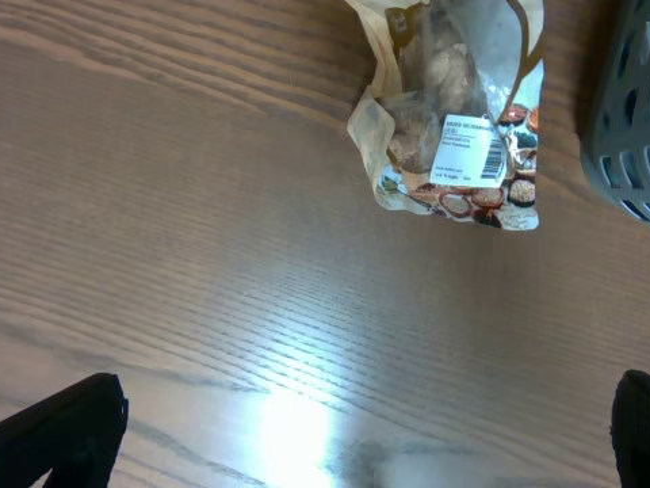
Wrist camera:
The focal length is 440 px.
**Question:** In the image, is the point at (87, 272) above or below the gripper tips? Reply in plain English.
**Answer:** The point at (87, 272) appears above the gripper tips in the image.

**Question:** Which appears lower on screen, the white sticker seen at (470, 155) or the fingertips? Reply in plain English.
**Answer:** In the image, the fingertips appear lower than the white sticker seen at (470, 155).

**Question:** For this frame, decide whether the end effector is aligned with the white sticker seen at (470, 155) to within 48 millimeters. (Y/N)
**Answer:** N

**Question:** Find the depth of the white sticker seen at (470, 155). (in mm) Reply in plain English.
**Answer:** 257 millimeters.

